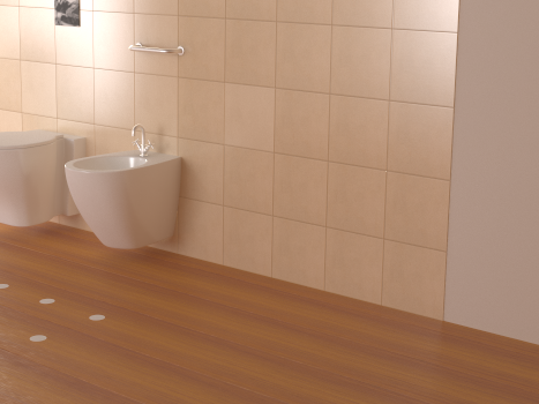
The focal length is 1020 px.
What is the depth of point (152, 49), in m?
4.471
